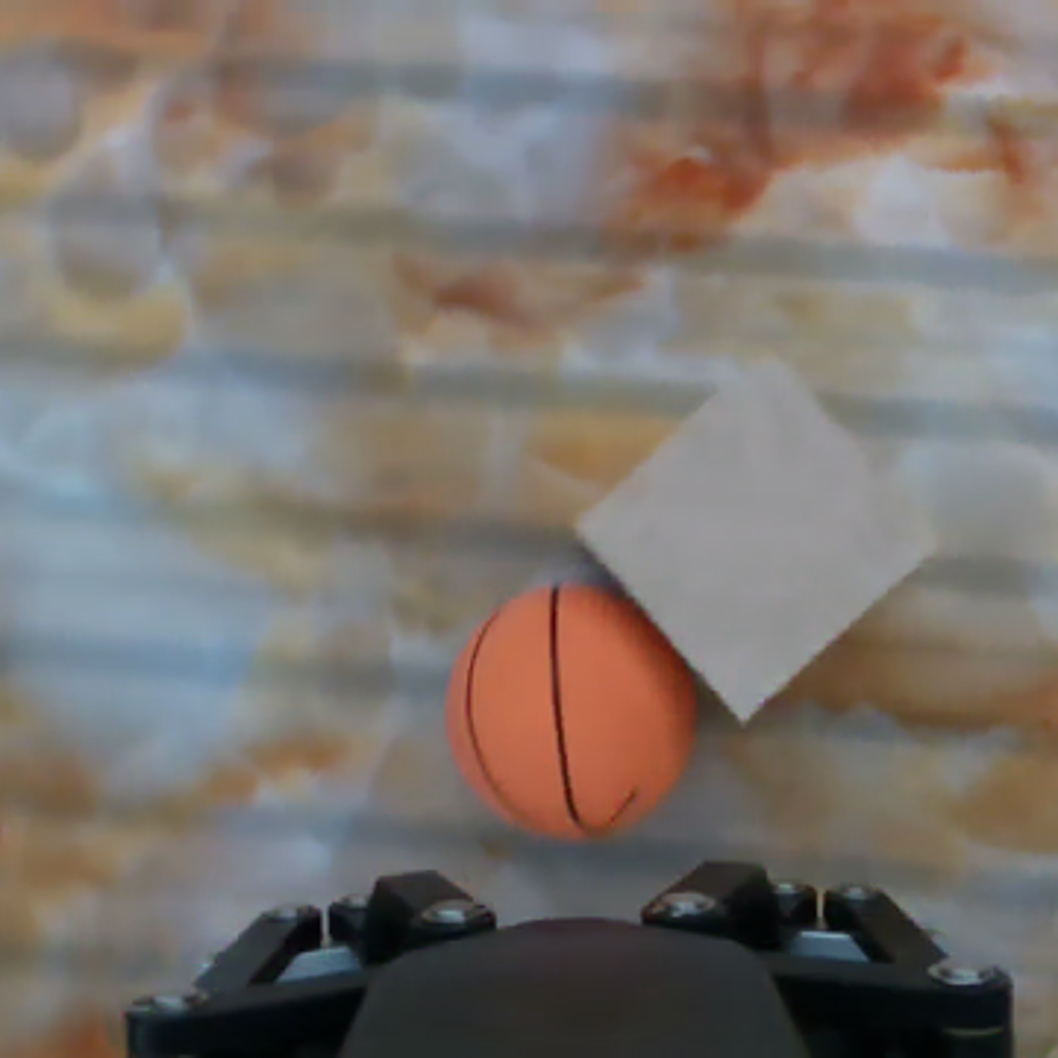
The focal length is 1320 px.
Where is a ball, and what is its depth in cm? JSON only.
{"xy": [571, 680], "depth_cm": 30.1}
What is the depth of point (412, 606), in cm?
36.2
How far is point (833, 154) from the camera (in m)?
0.357
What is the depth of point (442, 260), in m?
0.364
